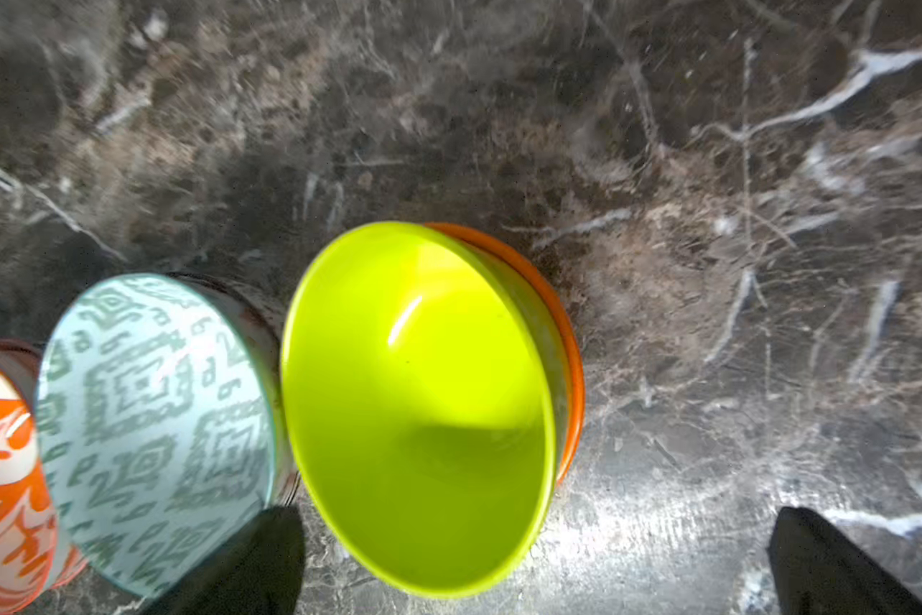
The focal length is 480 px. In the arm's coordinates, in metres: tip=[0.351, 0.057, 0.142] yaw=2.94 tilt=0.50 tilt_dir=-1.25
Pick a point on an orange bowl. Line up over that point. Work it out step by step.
Orange bowl: pixel (574, 389)
Going straight down, the gripper lands at: (609, 358)
Error right in the image ~ -0.005 m
Error up in the image ~ 0.002 m
Image right, in the arm's axes = (cos(yaw), sin(yaw)) = (cos(2.94), sin(2.94)) = (-0.980, 0.200)
Image up, in the arm's axes = (-sin(yaw), cos(yaw)) = (-0.200, -0.980)
Move = error right * image right + error up * image up = -0.005 * (-0.980, 0.200) + 0.002 * (-0.200, -0.980) = (0.004, -0.003) m
Target = tip + move = (0.351, 0.057) + (0.004, -0.003) = (0.355, 0.054) m
Distance to move = sqrt(0.004**2 + (-0.003)**2) = 0.005 m
Already lined up (within 0.02 m)? 0.005 < 0.02, so yes
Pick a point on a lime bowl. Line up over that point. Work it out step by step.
Lime bowl: pixel (421, 404)
Going straight down, the gripper lands at: (609, 358)
Error right in the image ~ -0.077 m
Error up in the image ~ -0.017 m
Image right, in the arm's axes = (cos(yaw), sin(yaw)) = (cos(2.94), sin(2.94)) = (-0.980, 0.200)
Image up, in the arm's axes = (-sin(yaw), cos(yaw)) = (-0.200, -0.980)
Move = error right * image right + error up * image up = -0.077 * (-0.980, 0.200) + (-0.017) * (-0.200, -0.980) = (0.079, 0.001) m
Target = tip + move = (0.351, 0.057) + (0.079, 0.001) = (0.430, 0.058) m
Distance to move = sqrt(0.079**2 + 0.001**2) = 0.079 m
Already lined up (within 0.02 m)? 0.079 >= 0.02, so no
